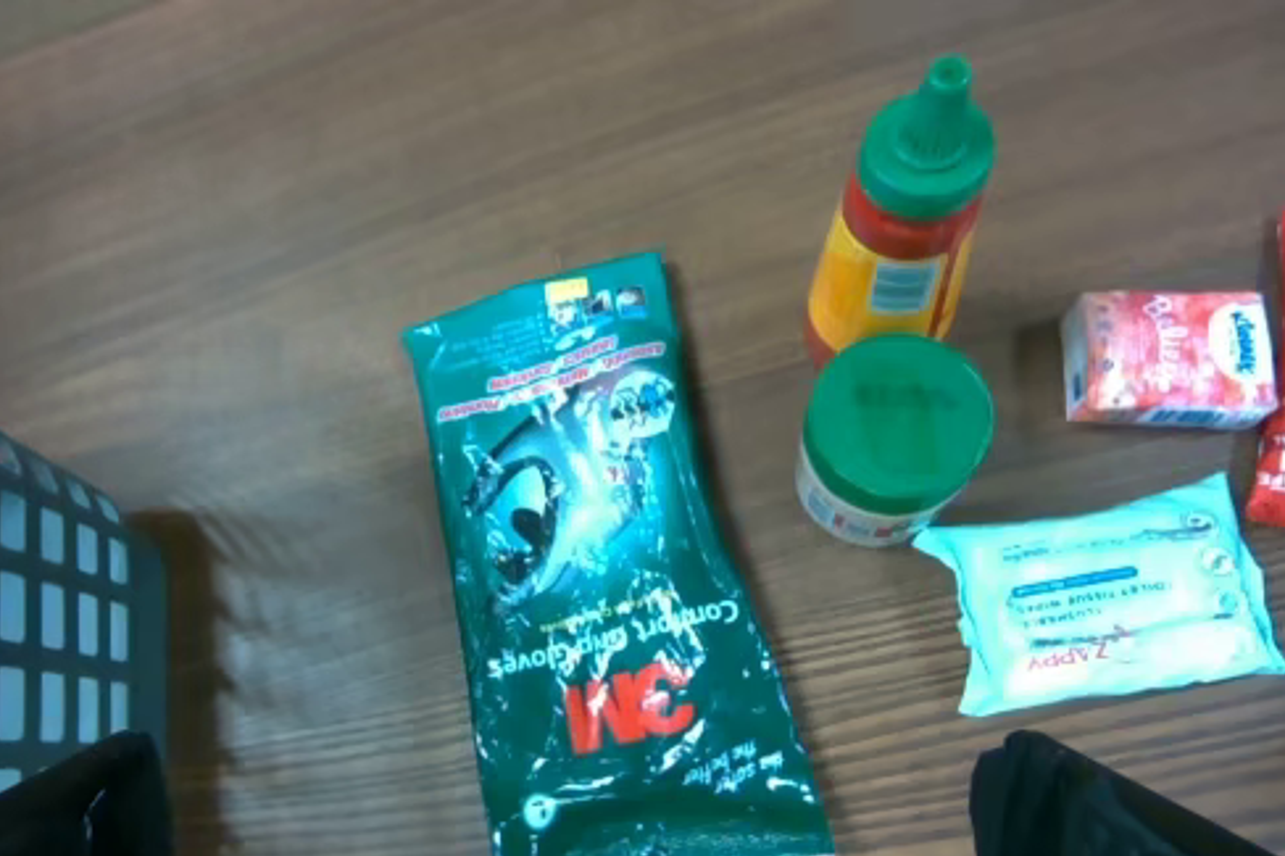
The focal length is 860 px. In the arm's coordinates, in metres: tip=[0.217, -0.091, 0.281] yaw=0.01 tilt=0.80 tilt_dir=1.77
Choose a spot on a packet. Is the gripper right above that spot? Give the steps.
Packet: at (1112, 596)
Where the gripper would land: (708, 772)
Gap right in the image ≈ 0.163 m
Gap up in the image ≈ 0.066 m
Image right, in the arm's axes = (cos(yaw), sin(yaw)) = (cos(0.01), sin(0.01)) = (1.000, 0.010)
Image up, in the arm's axes = (-sin(yaw), cos(yaw)) = (-0.010, 1.000)
Move = gap right × image right + gap up × image up = 0.163 × (1.000, 0.010) + 0.066 × (-0.010, 1.000) = (0.162, 0.068) m
Goal = tip + move = (0.217, -0.091) + (0.162, 0.068) = (0.379, -0.023) m
Distance to move = √(0.162² + 0.068²) = 0.176 m
Lined up (within 0.02 m)? 0.176 ≥ 0.02, so no
